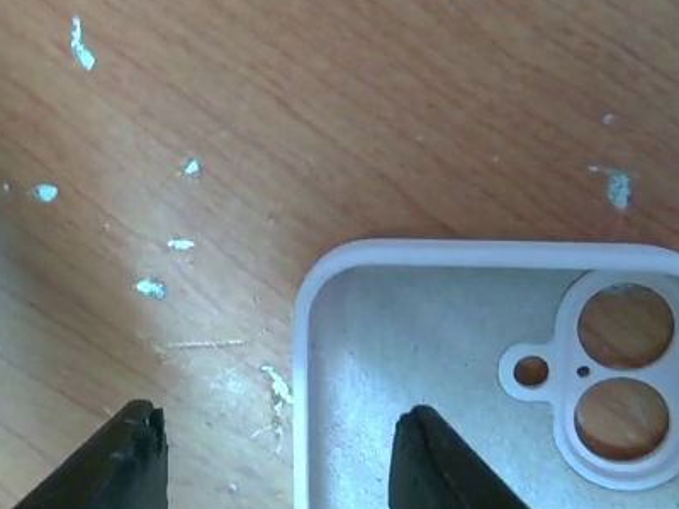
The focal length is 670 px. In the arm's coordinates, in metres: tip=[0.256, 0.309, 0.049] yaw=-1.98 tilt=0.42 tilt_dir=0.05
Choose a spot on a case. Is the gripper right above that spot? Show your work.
Case: pixel (496, 426)
Going straight down, the gripper lands at: (322, 347)
Gap right in the picture ~ 0.033 m
Gap up in the picture ~ -0.014 m
Picture right, in the arm's axes = (cos(yaw), sin(yaw)) = (cos(-1.98), sin(-1.98)) = (-0.398, -0.917)
Picture up, in the arm's axes = (-sin(yaw), cos(yaw)) = (0.917, -0.398)
Move = gap right * picture right + gap up * picture up = 0.033 * (-0.398, -0.917) + (-0.014) * (0.917, -0.398) = (-0.026, -0.025) m
Target = tip + move = (0.256, 0.309) + (-0.026, -0.025) = (0.230, 0.284) m
Distance to move = sqrt((-0.026)**2 + (-0.025)**2) = 0.036 m
Lined up (within 0.02 m)? 0.036 >= 0.02, so no
